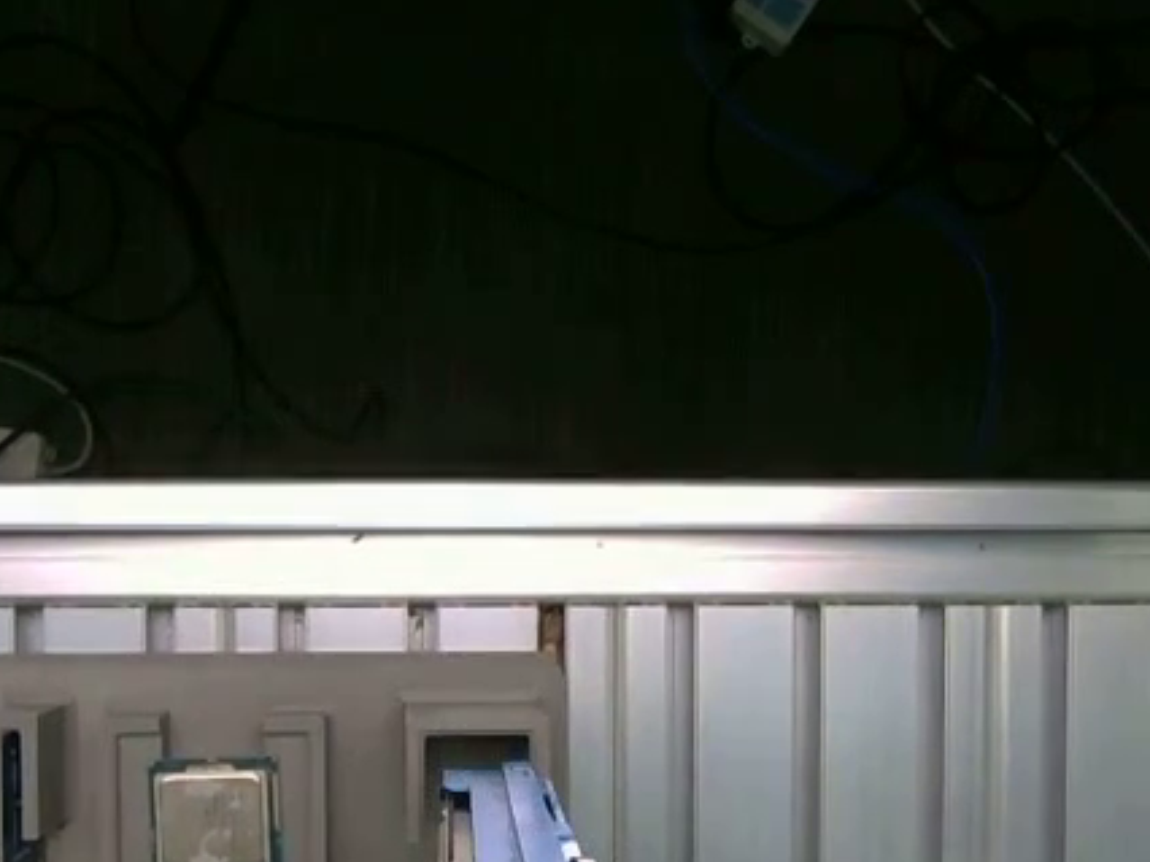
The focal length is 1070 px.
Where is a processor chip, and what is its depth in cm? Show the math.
Position in the image: (211, 803)
Endpoints: (156, 824), (275, 821)
Apparent span = sqrt((275 - 156)^2 + (824 - 821)^2) = 119 px
Real span ≈ 3.4 cm
Depth = focal length * real span / apparent span = 1070 * 3.4 / 119 = 30.6 cm
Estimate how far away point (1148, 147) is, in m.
1.176
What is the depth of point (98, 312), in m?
1.146
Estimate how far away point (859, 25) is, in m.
1.157
